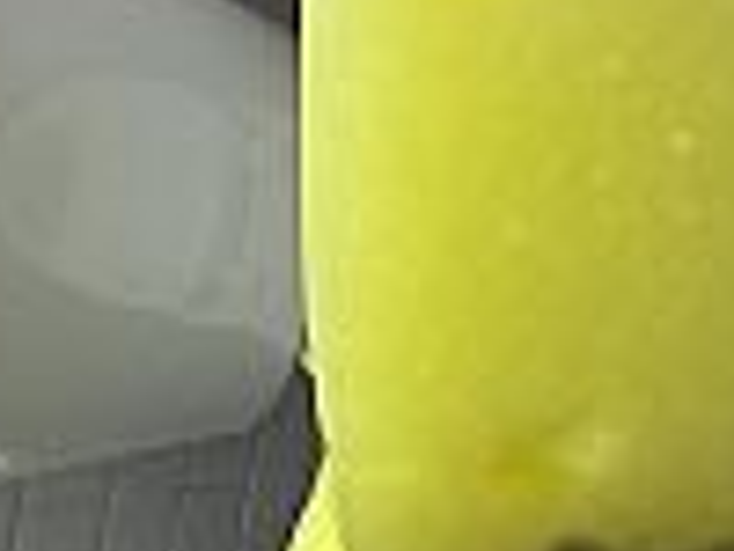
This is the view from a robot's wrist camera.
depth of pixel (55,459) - 44 centimetres.
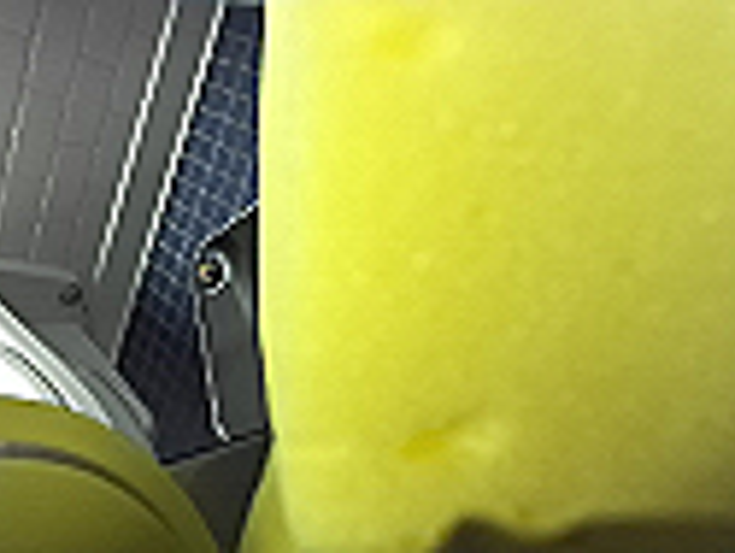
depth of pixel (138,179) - 106 centimetres.
